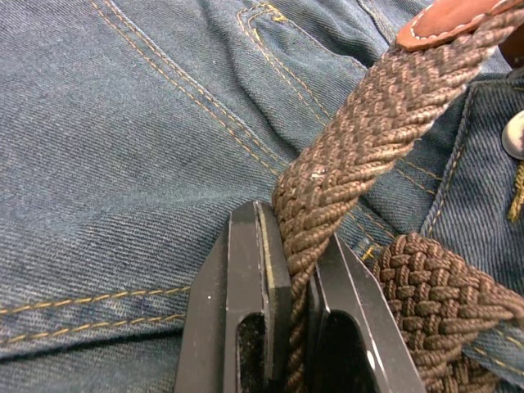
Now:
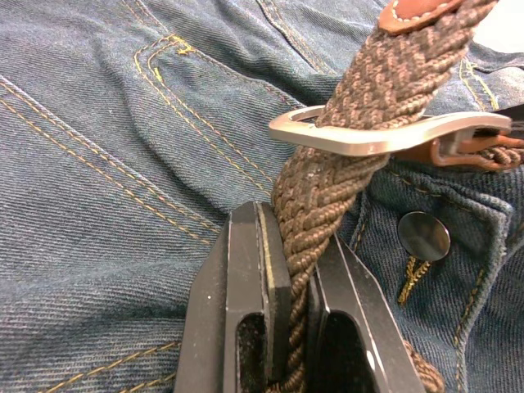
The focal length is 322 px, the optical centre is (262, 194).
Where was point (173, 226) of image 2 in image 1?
[265, 168]
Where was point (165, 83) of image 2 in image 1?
[263, 43]
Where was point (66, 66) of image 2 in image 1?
[178, 18]
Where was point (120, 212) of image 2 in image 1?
[222, 147]
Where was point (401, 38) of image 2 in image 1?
moved
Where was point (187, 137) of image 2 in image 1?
[284, 91]
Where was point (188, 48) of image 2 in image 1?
[281, 17]
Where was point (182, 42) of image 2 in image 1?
[276, 11]
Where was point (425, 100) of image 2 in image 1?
moved
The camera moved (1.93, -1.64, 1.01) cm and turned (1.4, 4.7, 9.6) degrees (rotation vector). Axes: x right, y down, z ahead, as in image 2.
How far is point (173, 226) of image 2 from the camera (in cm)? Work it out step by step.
Match in image 1: (265, 168)
Lens distortion: small
Without the rotation = (265, 168) rotated by (-1.4, -4.7, -9.6) degrees = (235, 178)
Parallax in x = 235 - 173 = 62 px
Pixels from centre = 235 - 262 = -27 px
Depth = (focal length * move right - pixels from centre * move ahead) / parallax = (322 * 1.93 - (-27) * 1.01) / 62 = (621.46 - (-27.27)) / 62 = 648.73 / 62 = 10.5 cm
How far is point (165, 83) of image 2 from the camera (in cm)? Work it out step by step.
Match in image 1: (263, 43)
Lens distortion: small
Without the rotation = (263, 43) rotated by (-1.4, -4.7, -9.6) degrees = (212, 56)
Parallax in x = 212 - 165 = 47 px
Pixels from centre = 212 - 262 = -50 px
Depth = (focal length * move right - pixels from centre * move ahead) / parallax = (322 * 1.93 - (-50) * 1.01) / 47 = (621.46 - (-50.5)) / 47 = 671.96 / 47 = 14.3 cm
